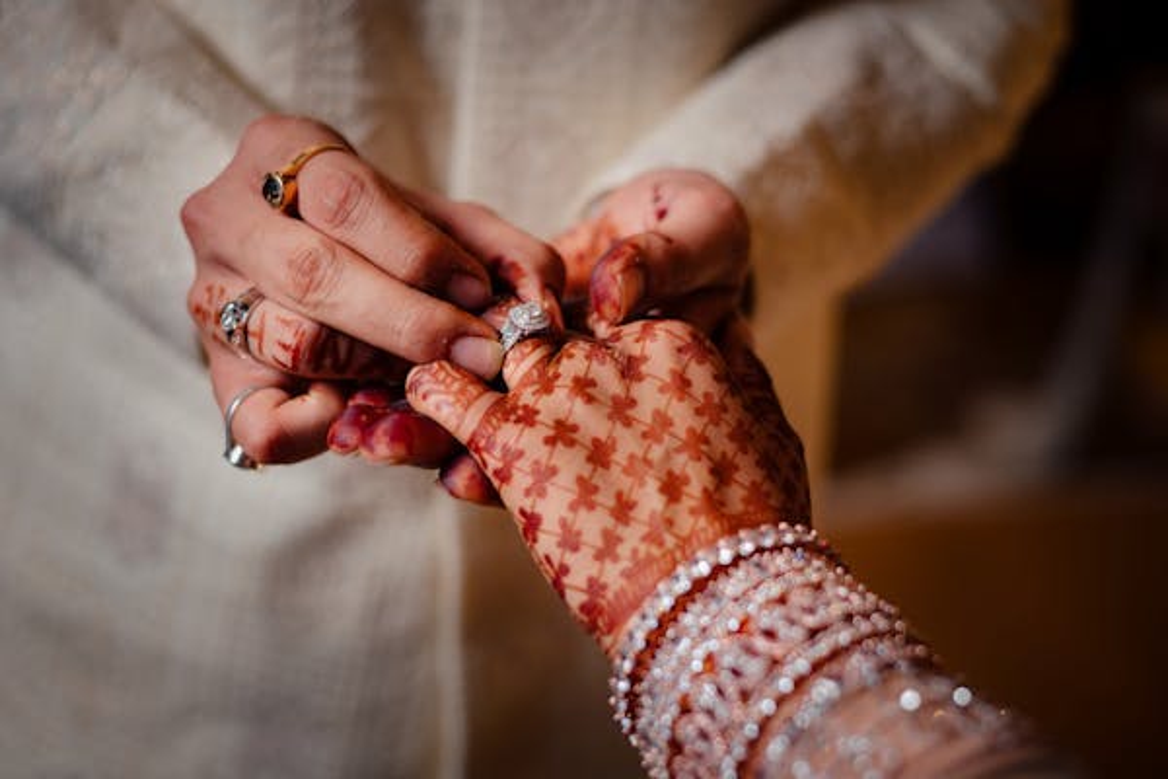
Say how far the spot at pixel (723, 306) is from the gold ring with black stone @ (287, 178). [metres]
0.141 metres
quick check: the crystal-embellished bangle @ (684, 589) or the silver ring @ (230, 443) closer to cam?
the crystal-embellished bangle
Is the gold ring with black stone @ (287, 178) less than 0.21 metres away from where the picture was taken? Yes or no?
no
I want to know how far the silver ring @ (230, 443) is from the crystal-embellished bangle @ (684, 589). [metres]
0.139 metres
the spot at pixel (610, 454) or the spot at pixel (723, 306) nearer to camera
the spot at pixel (610, 454)
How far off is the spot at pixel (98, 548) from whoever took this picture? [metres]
0.543 metres
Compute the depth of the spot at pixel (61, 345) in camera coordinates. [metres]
0.520 metres
